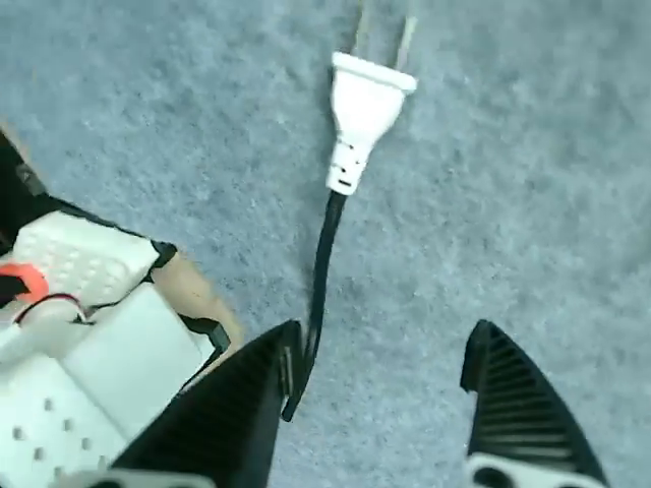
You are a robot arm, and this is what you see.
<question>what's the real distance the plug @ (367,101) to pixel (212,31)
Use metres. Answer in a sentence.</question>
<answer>My estimate is 0.055 m.</answer>
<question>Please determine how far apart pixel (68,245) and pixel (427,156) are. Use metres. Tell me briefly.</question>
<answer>Looks like 0.148 m.</answer>
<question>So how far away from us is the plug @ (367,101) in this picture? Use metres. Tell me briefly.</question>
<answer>About 0.130 m from the camera.</answer>
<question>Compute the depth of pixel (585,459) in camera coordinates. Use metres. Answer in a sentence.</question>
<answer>It's about 0.078 m away.</answer>
